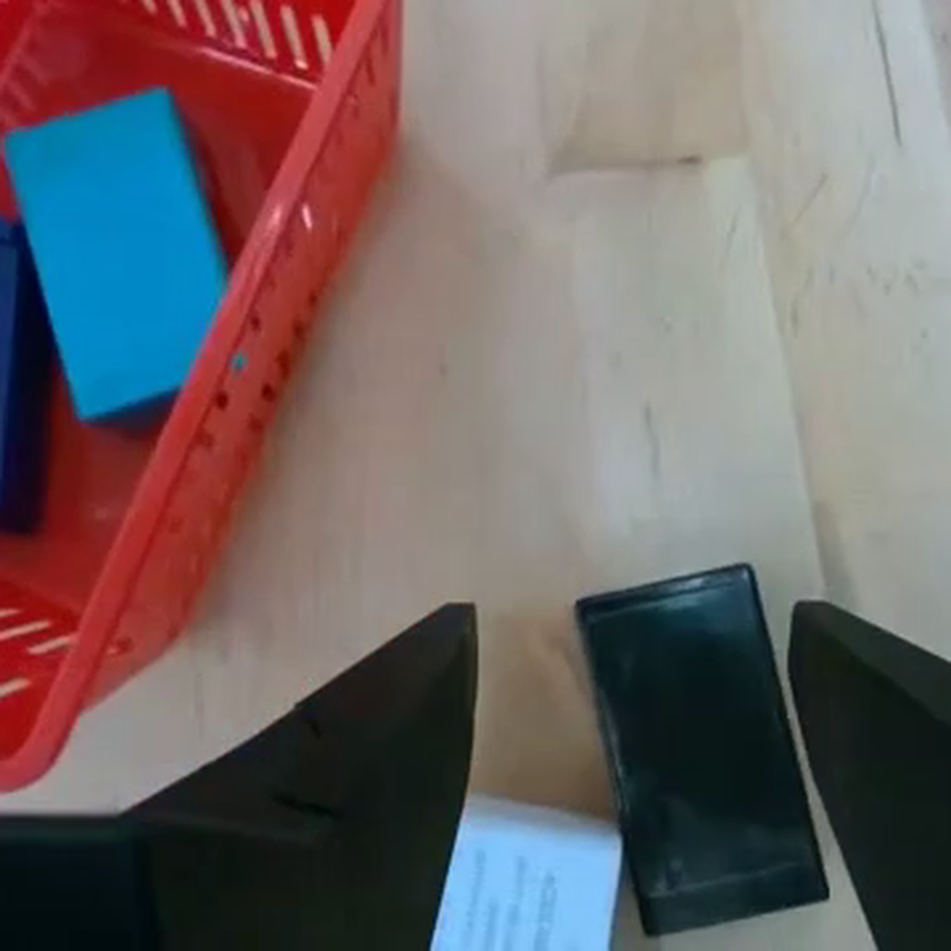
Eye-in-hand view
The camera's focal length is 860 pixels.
Which side of the teal block near (120, 252) is the black flat block near (701, 754) on, left or right? Return JSON. -> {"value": "right"}
If the image were rotated 180 degrees, which side of the black flat block near (701, 754) would the teal block near (120, 252) be on, right or left? Return JSON. -> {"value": "right"}
If the robot must leave behind whichever item appears nearer the top of the photo, which of the teal block near (120, 252) or the black flat block near (701, 754) does it take? Return JSON. -> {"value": "the black flat block"}
